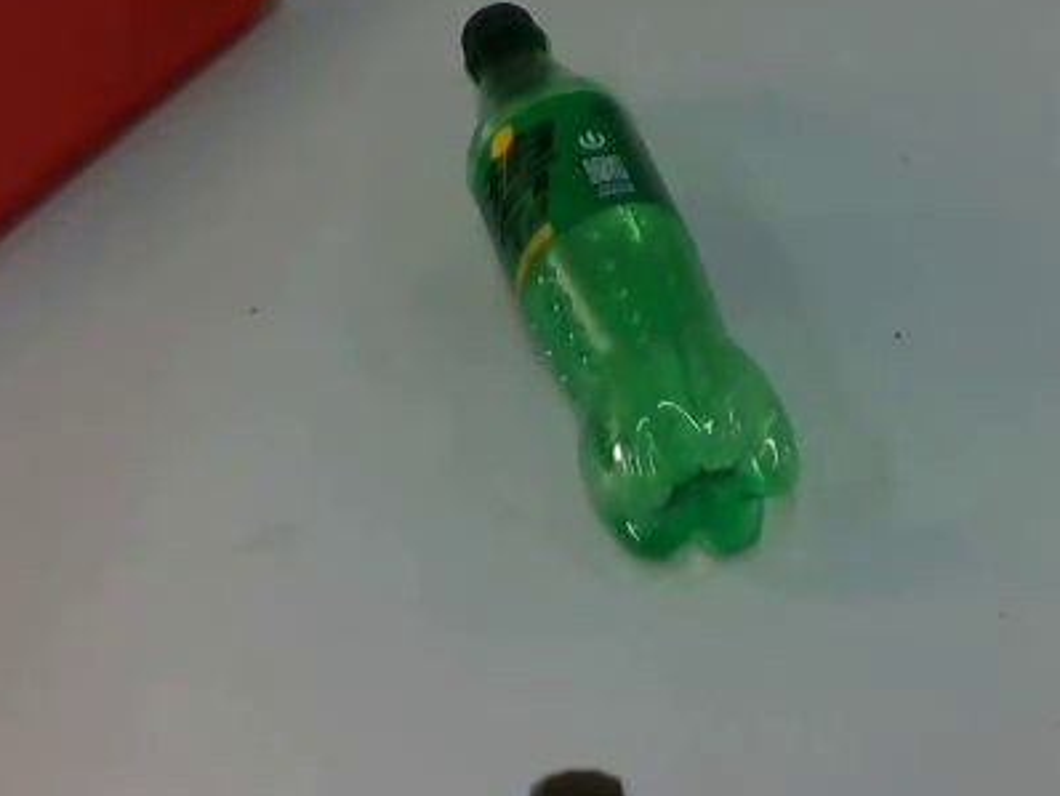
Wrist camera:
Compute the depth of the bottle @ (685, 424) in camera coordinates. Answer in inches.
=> Around 17.7 in
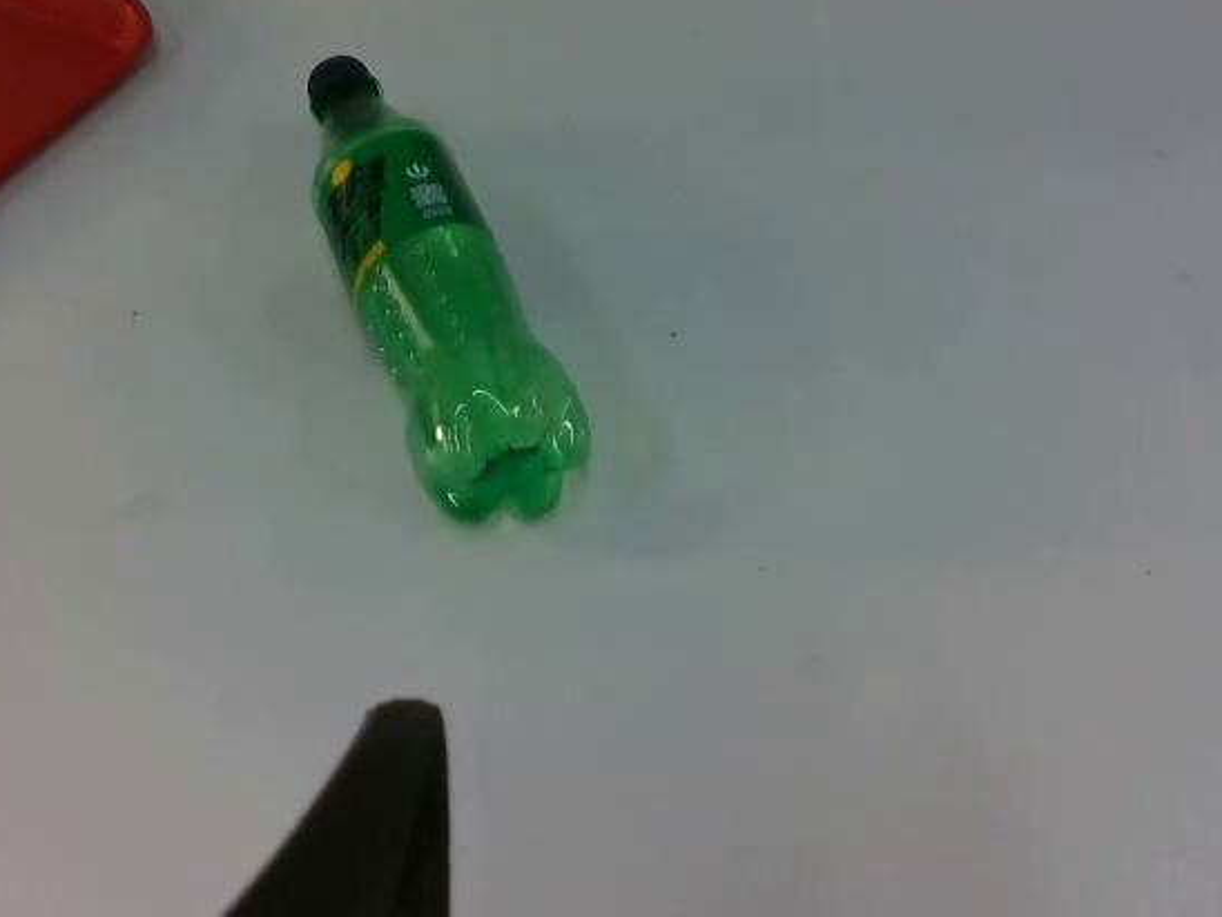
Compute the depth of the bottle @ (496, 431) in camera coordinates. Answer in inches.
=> Around 17.6 in
